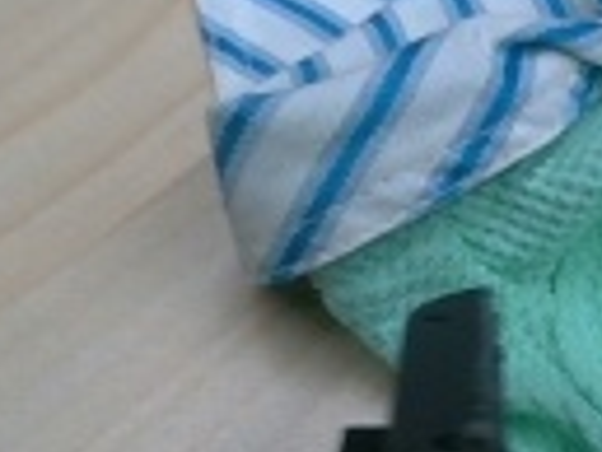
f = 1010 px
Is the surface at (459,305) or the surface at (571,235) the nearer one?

The surface at (459,305)

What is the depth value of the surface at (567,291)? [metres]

~0.139 metres

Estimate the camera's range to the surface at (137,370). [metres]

~0.146 metres

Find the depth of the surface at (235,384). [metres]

~0.144 metres

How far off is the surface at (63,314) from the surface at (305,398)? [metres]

~0.037 metres

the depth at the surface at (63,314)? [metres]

~0.151 metres

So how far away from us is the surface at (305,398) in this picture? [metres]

~0.142 metres

